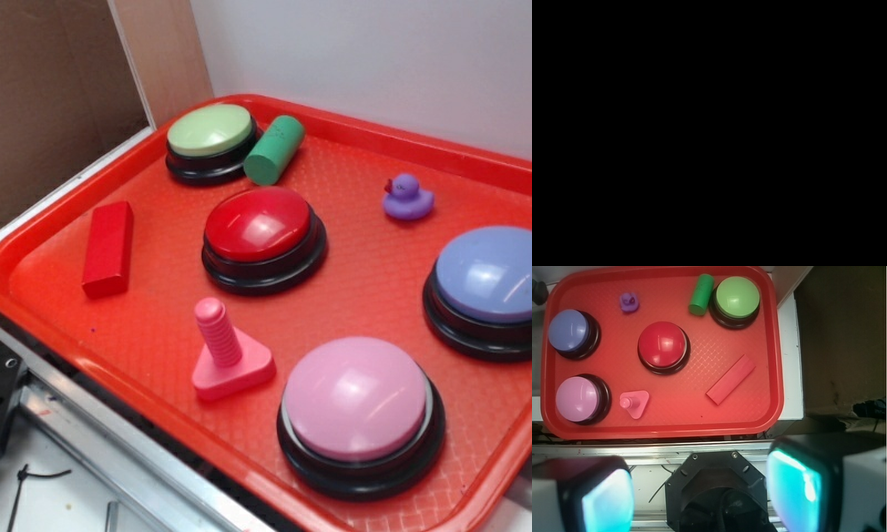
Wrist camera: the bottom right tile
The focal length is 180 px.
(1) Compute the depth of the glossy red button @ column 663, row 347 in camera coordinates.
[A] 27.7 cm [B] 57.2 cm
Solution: A
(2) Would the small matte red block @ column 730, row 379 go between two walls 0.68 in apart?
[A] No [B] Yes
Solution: A
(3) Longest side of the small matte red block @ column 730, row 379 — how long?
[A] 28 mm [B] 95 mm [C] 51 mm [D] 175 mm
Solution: B
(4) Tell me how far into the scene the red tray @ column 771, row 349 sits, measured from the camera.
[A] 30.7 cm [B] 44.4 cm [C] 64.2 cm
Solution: A
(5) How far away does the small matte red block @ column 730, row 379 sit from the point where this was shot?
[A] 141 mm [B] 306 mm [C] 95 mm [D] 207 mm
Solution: B
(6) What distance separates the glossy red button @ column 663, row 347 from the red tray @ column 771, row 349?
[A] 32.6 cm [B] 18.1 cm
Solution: B
